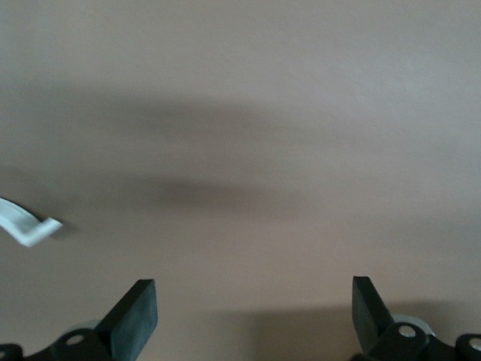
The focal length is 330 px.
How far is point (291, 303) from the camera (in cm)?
37.4
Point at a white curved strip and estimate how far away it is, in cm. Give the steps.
Pixel: (27, 229)
Endpoints: (19, 243), (31, 213)
Span in the image = √((31 - 19)² + (243 - 213)²) = 32 px
True span ≈ 3.1 cm
Depth = focal length · true span / span in the image = 330 · 3.1 / 32 = 32.0 cm
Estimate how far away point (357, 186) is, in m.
0.351
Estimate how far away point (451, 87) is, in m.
0.336
